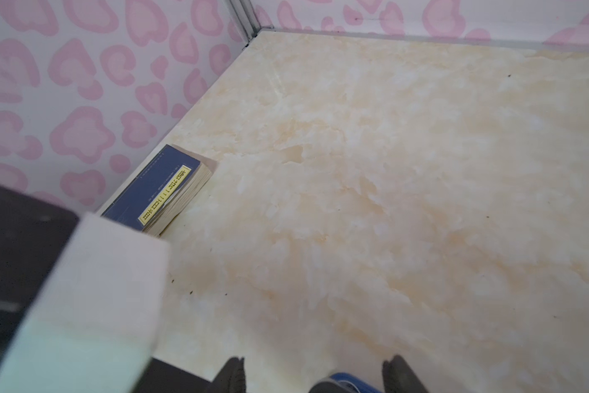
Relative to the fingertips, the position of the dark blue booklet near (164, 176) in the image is higher.
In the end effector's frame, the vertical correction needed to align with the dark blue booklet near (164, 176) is 5 cm down.
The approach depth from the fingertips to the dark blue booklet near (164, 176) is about 33 cm.
